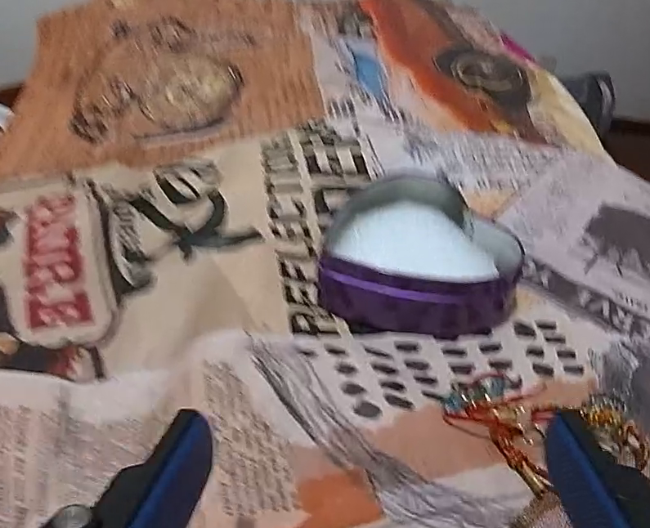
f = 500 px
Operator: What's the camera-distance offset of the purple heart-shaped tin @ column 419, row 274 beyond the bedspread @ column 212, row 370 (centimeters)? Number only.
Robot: 3
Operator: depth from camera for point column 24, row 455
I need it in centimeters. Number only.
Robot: 17
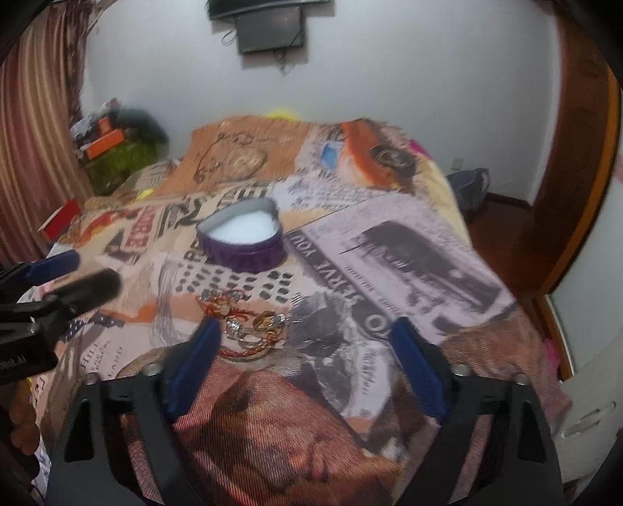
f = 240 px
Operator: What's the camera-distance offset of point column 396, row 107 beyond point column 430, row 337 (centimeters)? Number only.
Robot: 104
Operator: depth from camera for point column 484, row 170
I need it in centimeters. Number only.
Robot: 115
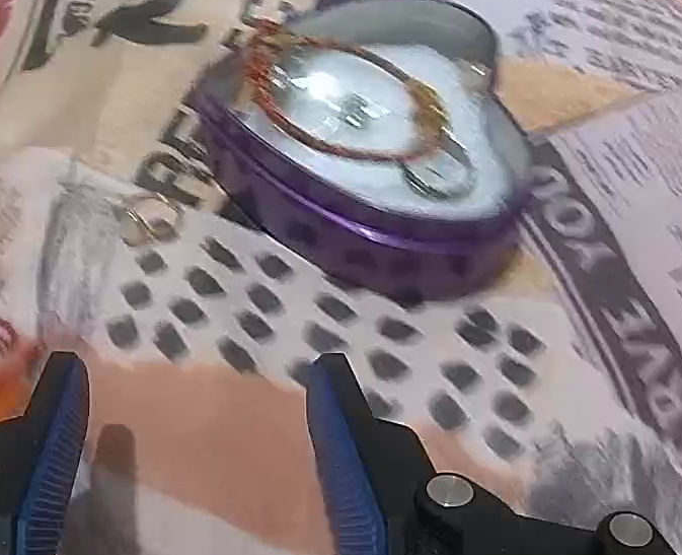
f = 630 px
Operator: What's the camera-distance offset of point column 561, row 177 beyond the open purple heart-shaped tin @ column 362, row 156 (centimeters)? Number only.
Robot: 4
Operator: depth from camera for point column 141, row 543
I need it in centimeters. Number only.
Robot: 12
